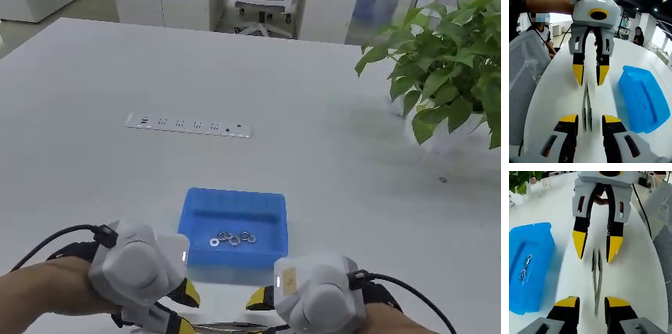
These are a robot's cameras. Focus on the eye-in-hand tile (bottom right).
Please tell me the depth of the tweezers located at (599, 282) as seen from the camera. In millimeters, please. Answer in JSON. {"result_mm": 152}
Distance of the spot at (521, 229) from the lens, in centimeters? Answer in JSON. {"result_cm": 17.3}
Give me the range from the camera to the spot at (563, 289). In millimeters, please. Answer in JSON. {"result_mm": 145}
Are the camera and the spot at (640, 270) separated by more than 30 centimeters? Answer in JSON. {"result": false}
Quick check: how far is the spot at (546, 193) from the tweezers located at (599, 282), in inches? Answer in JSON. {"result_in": 22.3}
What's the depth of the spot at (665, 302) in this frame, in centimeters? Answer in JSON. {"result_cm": 11.7}
